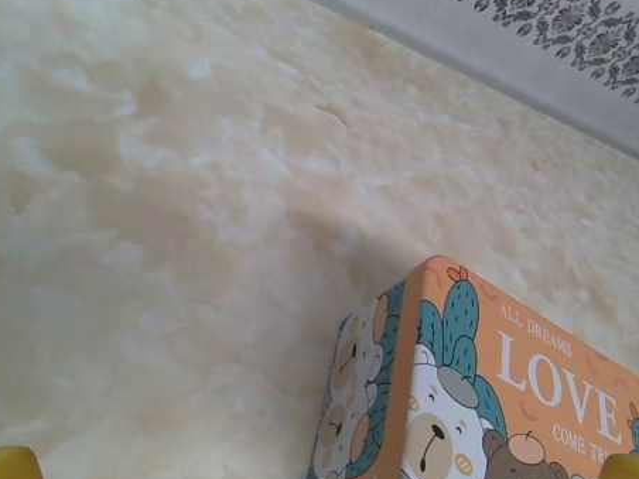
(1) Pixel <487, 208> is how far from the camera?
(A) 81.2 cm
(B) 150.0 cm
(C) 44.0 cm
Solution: C
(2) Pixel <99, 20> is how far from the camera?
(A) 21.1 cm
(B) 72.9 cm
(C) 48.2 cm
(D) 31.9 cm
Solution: D
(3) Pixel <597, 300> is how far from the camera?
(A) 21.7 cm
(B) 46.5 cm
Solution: B
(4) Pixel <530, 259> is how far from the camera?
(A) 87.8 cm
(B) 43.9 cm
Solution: B
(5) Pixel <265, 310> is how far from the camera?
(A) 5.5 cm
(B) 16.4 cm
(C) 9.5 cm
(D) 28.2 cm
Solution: D
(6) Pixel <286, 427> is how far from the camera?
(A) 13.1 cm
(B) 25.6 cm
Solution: B
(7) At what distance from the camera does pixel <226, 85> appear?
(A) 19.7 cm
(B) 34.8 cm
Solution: B
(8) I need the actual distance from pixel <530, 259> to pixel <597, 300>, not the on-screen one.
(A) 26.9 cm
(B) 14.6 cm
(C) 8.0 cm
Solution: C
